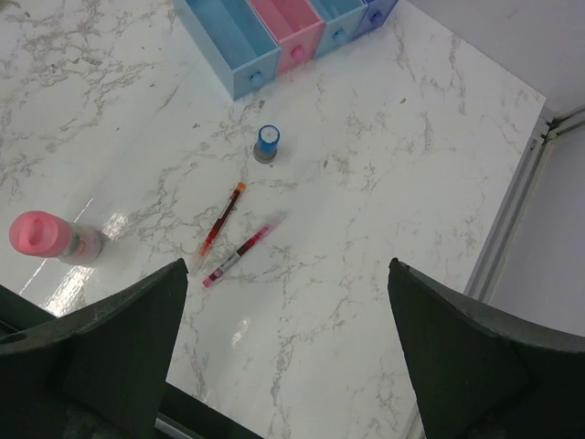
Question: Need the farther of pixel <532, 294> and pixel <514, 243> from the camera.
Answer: The farther one is pixel <514, 243>.

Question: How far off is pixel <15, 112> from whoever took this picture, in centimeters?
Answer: Pixel <15, 112> sits about 46.0 centimetres away.

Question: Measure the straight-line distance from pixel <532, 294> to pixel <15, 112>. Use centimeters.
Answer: Approximately 74.0 centimetres.

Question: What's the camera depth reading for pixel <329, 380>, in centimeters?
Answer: Looks like 47.3 centimetres.

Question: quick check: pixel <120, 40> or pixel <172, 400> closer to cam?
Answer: Closer: pixel <172, 400>

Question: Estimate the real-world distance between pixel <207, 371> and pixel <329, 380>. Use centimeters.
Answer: It's about 15.9 centimetres.

